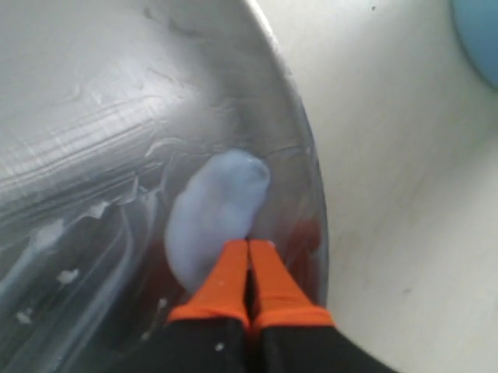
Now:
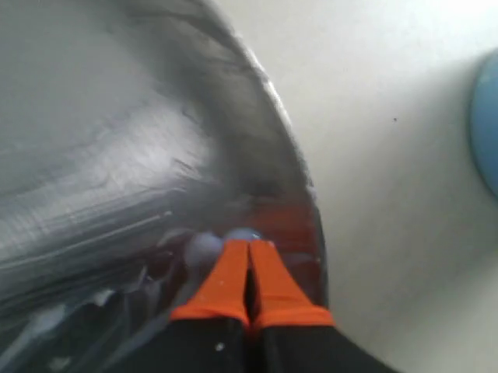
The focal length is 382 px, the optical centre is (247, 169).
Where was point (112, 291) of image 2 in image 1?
[108, 203]
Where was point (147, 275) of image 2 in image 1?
[140, 186]
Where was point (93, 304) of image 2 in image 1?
[91, 217]
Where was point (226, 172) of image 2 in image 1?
[204, 77]
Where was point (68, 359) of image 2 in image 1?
[76, 270]
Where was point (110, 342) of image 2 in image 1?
[114, 251]
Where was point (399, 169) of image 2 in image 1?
[384, 60]
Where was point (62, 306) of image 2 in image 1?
[60, 221]
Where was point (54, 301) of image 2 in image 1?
[51, 216]
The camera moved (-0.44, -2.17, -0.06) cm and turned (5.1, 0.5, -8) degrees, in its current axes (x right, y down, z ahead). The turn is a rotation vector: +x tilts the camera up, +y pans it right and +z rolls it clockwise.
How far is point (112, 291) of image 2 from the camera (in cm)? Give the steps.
Same point in image 1: (108, 203)
Lens distortion: small
Without the rotation = (108, 203) rotated by (-5.1, -0.5, 8) degrees = (97, 217)
Disparity in y = 217 − 291 = -74 px
Pixels from centre = 217 − 169 = 48 px
Depth = (focal length × move down − pixels from centre × move ahead) ÷ disparity = (382 × (-2.17) − 48 × (-0.06)) ÷ (-74) = (-828.94 − (-2.88)) ÷ (-74) = -826.06 ÷ (-74) = 11.2 cm
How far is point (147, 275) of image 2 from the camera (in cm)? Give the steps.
Same point in image 1: (140, 186)
Lens distortion: small
Without the rotation = (140, 186) rotated by (-5.1, -0.5, 8) degrees = (132, 205)
Disparity in y = 205 − 275 = -70 px
Pixels from centre = 205 − 169 = 36 px
Depth = (focal length × move down − pixels from centre × move ahead) ÷ disparity = (382 × (-2.17) − 36 × (-0.06)) ÷ (-70) = (-828.94 − (-2.16)) ÷ (-70) = -826.78 ÷ (-70) = 11.8 cm
